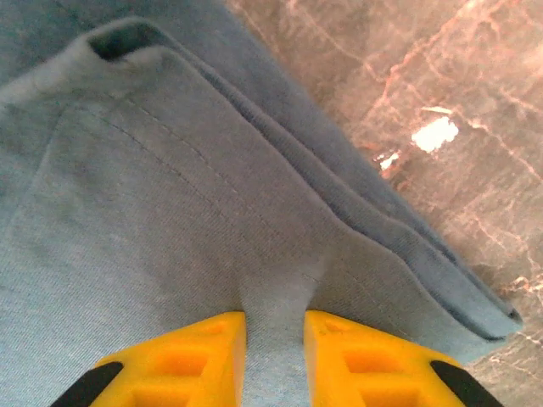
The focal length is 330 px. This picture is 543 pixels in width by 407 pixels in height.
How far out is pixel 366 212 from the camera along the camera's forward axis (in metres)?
0.077

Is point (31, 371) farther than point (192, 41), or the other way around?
point (31, 371)

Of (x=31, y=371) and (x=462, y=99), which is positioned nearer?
(x=462, y=99)

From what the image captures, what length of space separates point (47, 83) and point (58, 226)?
0.034 metres

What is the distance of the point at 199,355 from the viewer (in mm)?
71

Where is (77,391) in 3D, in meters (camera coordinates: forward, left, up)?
(0.055, 0.033, -0.032)

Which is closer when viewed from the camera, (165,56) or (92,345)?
(165,56)

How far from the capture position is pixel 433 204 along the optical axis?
0.076 meters

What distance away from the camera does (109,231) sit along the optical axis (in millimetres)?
80

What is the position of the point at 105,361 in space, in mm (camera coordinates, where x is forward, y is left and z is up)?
(64, 33, -31)

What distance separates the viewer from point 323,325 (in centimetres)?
7.9

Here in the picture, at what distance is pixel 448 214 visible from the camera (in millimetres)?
77

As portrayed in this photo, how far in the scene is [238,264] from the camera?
8.4cm

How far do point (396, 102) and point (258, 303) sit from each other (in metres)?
0.061

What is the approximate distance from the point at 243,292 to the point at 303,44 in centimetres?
6.1

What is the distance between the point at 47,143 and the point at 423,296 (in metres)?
0.097

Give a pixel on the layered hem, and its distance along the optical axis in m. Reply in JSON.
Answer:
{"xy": [254, 212], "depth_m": 0.077}

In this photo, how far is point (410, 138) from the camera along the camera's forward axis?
0.069 meters
